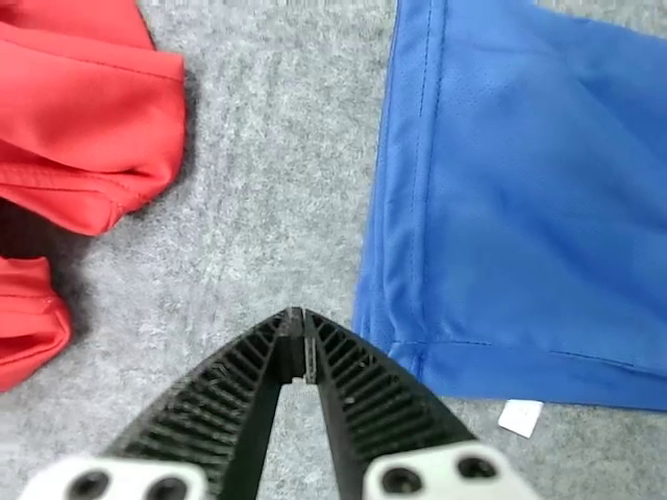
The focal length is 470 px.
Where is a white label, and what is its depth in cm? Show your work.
Pixel: (519, 416)
Edge pixels: (504, 407), (537, 421)
Size in pixels = √((537 - 504)² + (421 - 407)²) = 36 px
Real size ≈ 1.5 cm
Depth = focal length · real size / size in pixels = 470 · 1.5 / 36 = 19.6 cm
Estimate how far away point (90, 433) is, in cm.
21.8
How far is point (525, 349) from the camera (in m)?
0.200
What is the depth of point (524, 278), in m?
0.199
